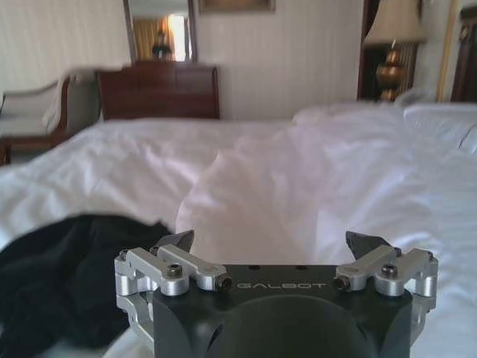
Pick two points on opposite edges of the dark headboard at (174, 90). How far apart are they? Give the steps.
Real size: about 113.4 cm
Endpoints: (100, 90), (218, 90)
Size in pixels = 218 - 100 = 118 px
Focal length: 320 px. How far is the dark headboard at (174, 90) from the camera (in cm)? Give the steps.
Depth = focal length * real size / size in pixels = 320 * 113.4 / 118 = 307.5 cm
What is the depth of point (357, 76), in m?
3.650
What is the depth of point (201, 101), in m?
3.180
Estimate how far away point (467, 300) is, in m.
0.382
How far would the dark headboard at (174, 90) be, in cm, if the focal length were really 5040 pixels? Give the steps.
Depth = focal length * real size / size in pixels = 5040 * 113.4 / 118 = 4843.5 cm
